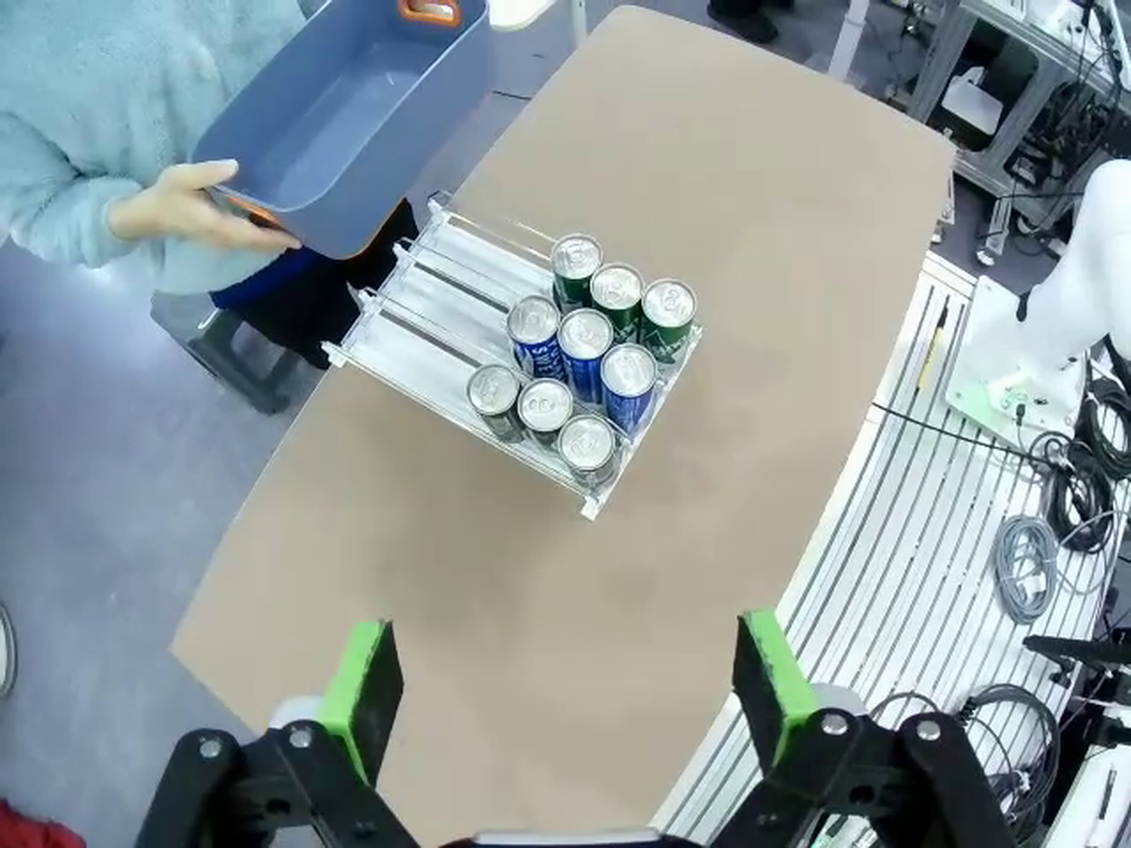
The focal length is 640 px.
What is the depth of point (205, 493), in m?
1.674
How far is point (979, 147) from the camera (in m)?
1.591
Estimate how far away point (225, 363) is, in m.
1.433
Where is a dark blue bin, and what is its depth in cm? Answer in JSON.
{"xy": [336, 128], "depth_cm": 57.5}
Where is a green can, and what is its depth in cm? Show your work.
Pixel: (668, 299)
Edges: (644, 320), (691, 323)
Apparent size = sqrt((691 - 644)**2 + (323 - 320)**2) = 47 px
Physical size ~ 4.5 cm
Distance from the camera = focal length * physical size / apparent size = 640 * 4.5 / 47 = 61.3 cm
